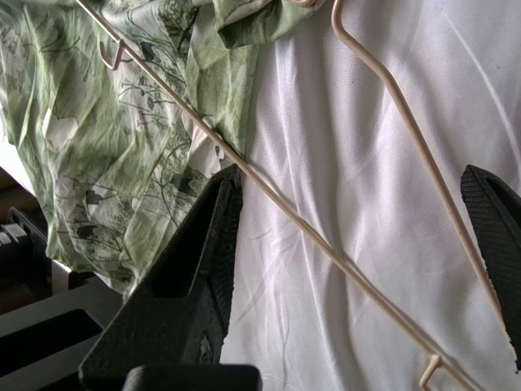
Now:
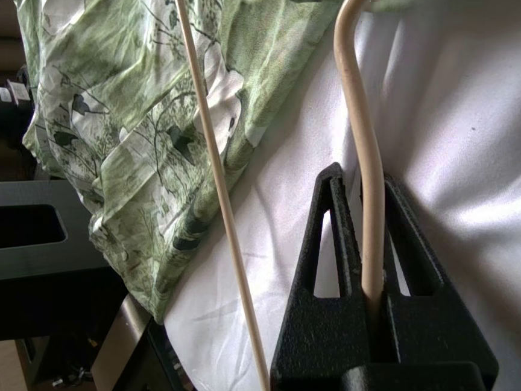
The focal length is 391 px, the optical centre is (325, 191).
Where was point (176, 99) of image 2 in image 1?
[170, 156]
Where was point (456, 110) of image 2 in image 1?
[331, 76]
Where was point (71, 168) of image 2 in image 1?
[98, 254]
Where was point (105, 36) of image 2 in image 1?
[98, 137]
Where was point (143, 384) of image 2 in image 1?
out of view
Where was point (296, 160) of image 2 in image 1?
[264, 150]
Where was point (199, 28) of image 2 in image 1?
[172, 100]
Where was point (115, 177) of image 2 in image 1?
[139, 240]
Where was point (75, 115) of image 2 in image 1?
[91, 207]
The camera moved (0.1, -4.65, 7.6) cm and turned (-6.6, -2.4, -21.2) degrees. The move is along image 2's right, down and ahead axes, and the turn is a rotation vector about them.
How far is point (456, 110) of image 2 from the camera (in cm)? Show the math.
Same point in image 1: (331, 76)
Lens distortion: small
Without the rotation = (331, 76) rotated by (6.6, 2.4, 21.2) degrees = (399, 39)
Shift in y = 39 − 110 = -71 px
Pixels from centre = 39 − 191 = -152 px
Depth = (focal length × move down − pixels from centre × move ahead) ÷ shift = (391 × (-4.65) − (-152) × 7.6) ÷ (-71) = (-1818.15 − (-1155.2)) ÷ (-71) = -662.95 ÷ (-71) = 9.3 cm
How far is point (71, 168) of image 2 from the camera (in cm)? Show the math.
Same point in image 1: (98, 254)
Lens distortion: small
Without the rotation = (98, 254) rotated by (6.6, 2.4, 21.2) degrees = (120, 127)
Shift in x = 120 − 71 = 49 px
Pixels from centre = 120 − 325 = -205 px
Depth = (focal length × move right − pixels from centre × move ahead) ÷ shift = (391 × 0.1 − (-205) × 7.6) ÷ 49 = (39.1 − (-1558)) ÷ 49 = 1597.1 ÷ 49 = 32.6 cm
